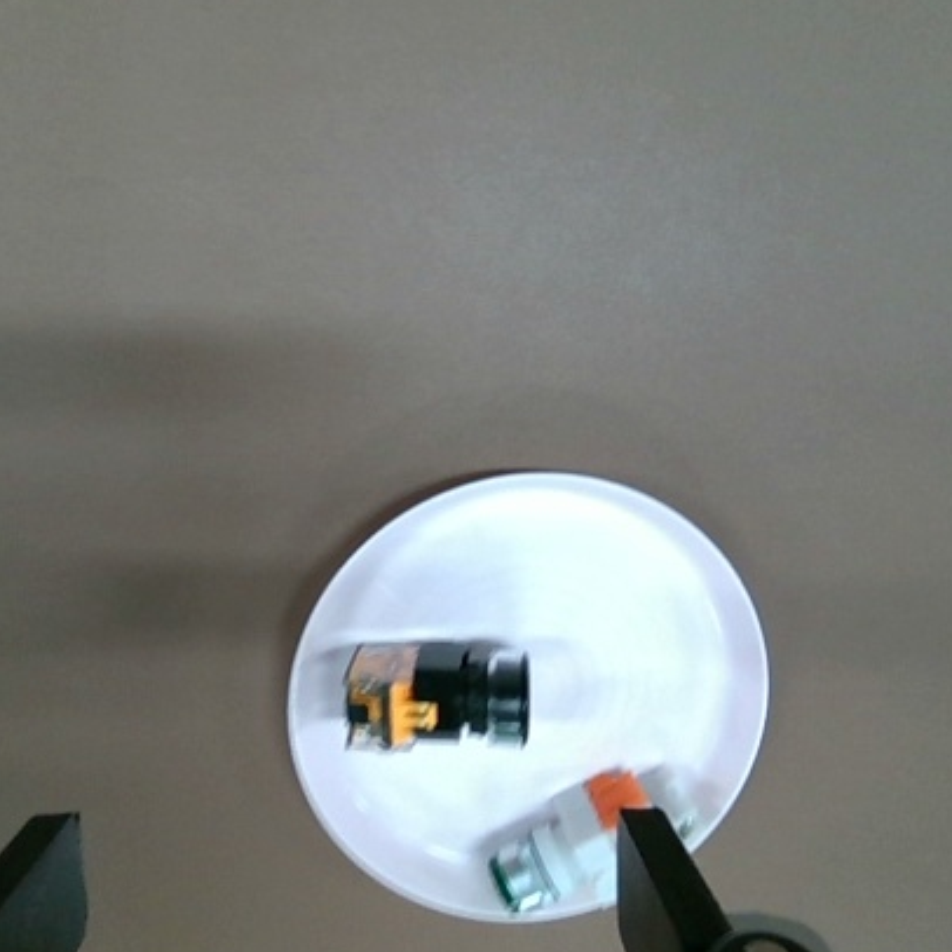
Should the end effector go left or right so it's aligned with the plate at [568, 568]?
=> My answer: right.
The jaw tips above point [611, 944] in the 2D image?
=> Yes.
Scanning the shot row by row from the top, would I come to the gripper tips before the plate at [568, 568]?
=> No.
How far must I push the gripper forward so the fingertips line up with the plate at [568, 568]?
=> About 188 millimeters.
